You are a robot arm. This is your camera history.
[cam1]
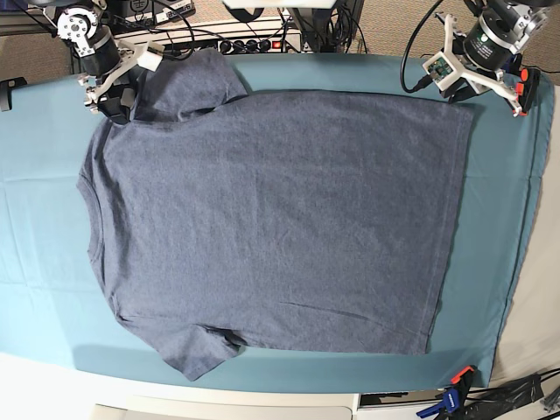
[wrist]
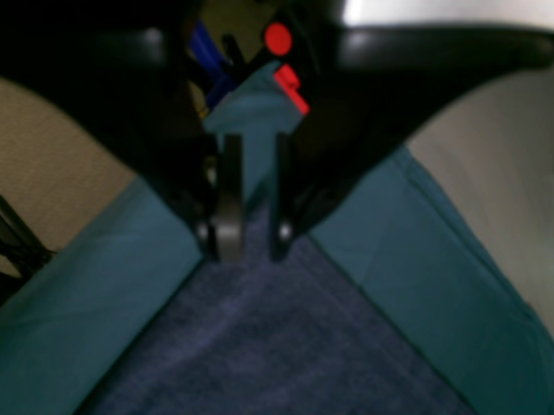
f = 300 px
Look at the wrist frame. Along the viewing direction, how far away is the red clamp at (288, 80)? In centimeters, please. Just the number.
25
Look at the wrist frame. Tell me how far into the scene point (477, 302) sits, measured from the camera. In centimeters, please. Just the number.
38
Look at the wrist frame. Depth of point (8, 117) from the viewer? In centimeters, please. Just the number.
72
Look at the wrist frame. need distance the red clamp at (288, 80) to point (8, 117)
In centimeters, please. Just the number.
83
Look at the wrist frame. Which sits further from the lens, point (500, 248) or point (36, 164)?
point (36, 164)
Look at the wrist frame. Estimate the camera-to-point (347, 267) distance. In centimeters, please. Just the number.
28
